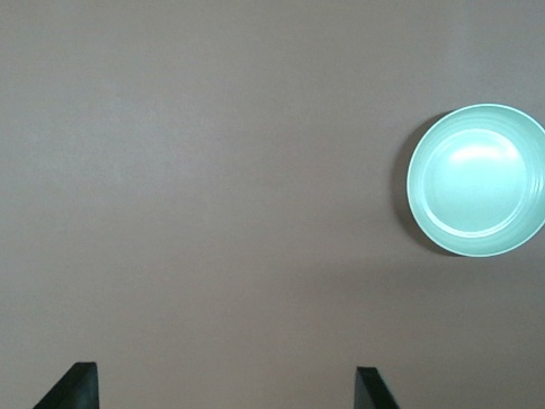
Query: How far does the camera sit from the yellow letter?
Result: not in frame
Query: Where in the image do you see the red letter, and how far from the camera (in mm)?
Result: can't see any red letter
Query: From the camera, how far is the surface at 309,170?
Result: 596 millimetres
